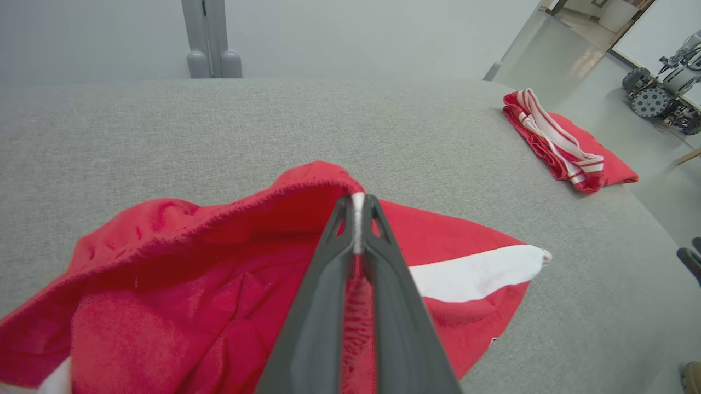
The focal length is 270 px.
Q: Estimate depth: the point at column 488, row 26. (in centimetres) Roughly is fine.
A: 85 cm
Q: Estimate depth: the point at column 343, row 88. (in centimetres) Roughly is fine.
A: 38 cm
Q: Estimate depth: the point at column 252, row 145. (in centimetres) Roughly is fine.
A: 26 cm
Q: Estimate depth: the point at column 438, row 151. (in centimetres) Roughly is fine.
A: 33 cm
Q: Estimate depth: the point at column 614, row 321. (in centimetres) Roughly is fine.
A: 26 cm
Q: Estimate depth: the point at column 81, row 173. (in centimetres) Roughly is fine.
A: 20 cm
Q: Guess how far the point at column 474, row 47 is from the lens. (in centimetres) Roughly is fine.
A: 89 cm
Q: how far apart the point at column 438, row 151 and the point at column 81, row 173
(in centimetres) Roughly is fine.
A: 34 cm
